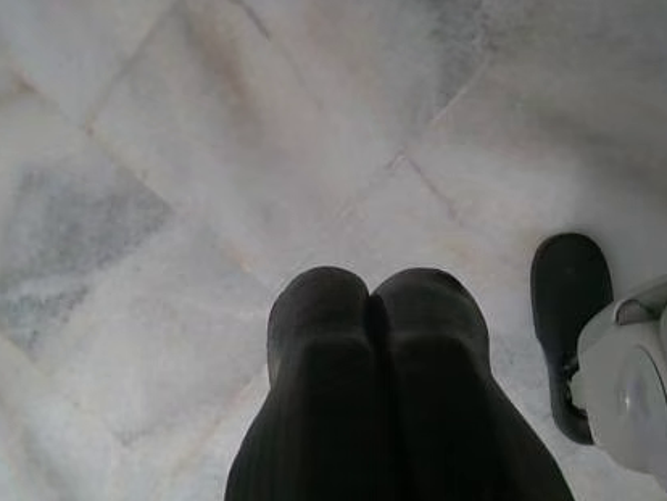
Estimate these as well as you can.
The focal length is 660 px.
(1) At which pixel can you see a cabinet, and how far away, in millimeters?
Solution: Not in this picture
